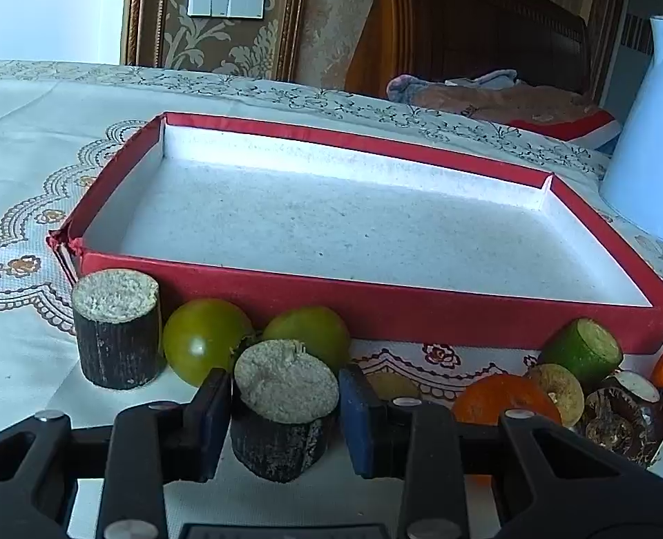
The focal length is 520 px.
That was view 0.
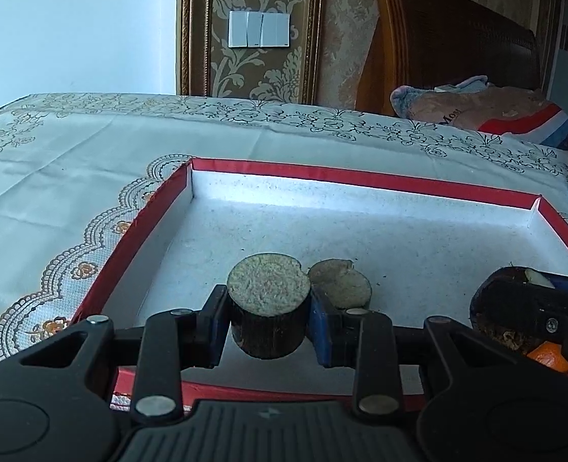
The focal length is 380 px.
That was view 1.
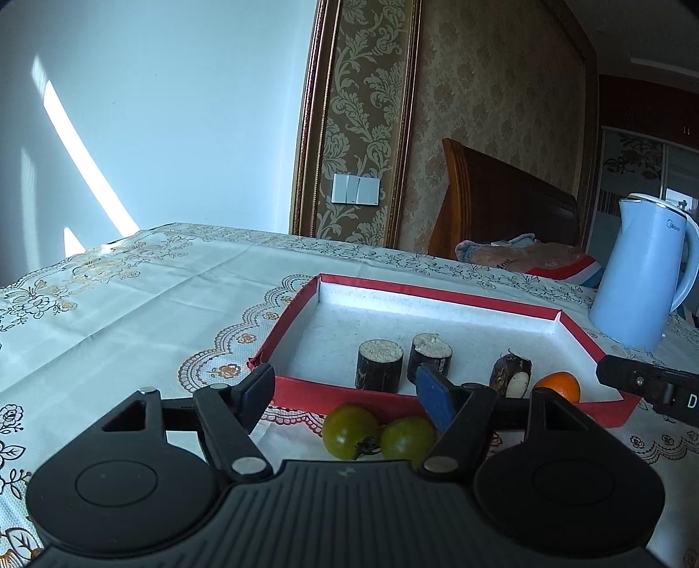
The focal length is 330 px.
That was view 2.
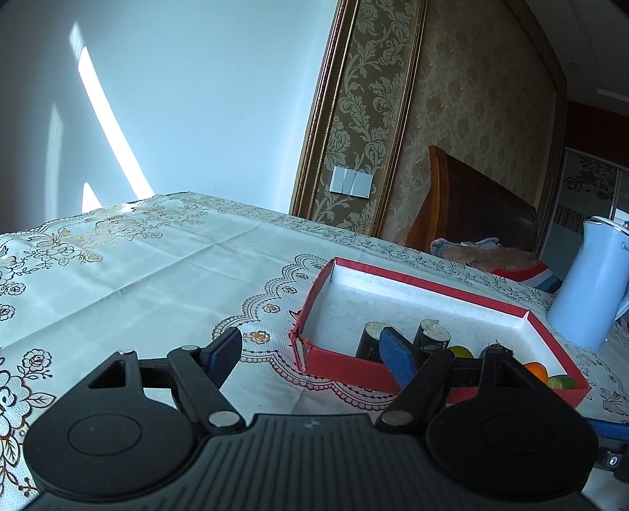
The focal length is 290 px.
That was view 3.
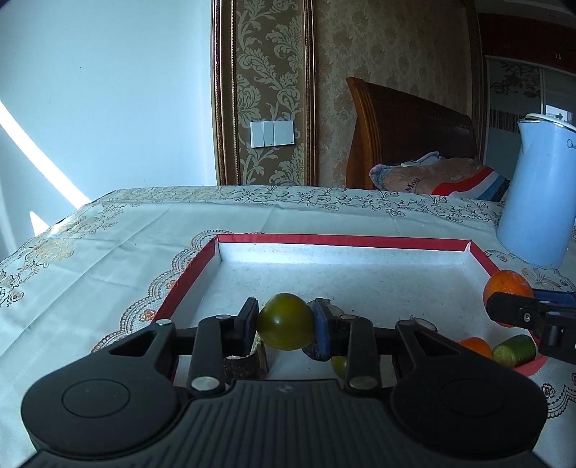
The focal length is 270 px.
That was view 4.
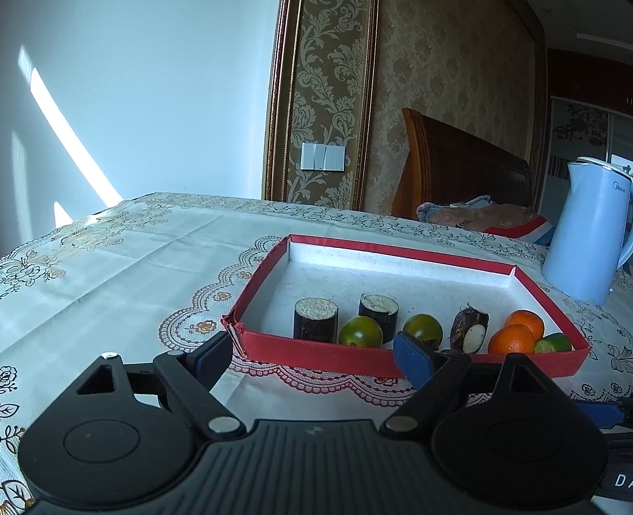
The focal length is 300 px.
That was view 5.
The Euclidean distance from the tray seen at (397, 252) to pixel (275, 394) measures 24.0 centimeters.
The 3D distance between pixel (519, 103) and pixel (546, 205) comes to 149.5 centimeters.
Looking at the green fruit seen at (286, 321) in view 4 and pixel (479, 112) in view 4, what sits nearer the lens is the green fruit seen at (286, 321) in view 4.
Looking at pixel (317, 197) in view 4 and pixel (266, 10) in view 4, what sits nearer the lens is pixel (317, 197) in view 4.
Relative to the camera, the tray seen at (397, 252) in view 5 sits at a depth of 36.4 centimeters.
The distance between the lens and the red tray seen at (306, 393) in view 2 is 19.9 centimeters.
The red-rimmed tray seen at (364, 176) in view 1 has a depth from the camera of 29.6 centimeters.
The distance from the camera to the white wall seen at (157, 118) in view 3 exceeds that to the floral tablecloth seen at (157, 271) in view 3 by 38.8 centimeters.
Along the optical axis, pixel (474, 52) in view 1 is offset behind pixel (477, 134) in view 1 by 81.7 centimeters.
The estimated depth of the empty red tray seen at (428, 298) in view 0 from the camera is 21.4 centimeters.
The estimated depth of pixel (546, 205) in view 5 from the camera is 272.3 centimeters.
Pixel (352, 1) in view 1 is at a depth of 101.4 centimeters.
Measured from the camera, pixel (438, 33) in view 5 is 113.8 centimeters away.
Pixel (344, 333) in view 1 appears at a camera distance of 10.7 centimeters.
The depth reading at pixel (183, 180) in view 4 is 83.1 centimeters.
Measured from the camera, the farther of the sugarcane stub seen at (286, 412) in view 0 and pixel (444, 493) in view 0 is the sugarcane stub seen at (286, 412) in view 0.
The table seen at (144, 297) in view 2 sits 33.5 centimeters from the camera.
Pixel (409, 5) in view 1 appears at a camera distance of 103.4 centimeters.
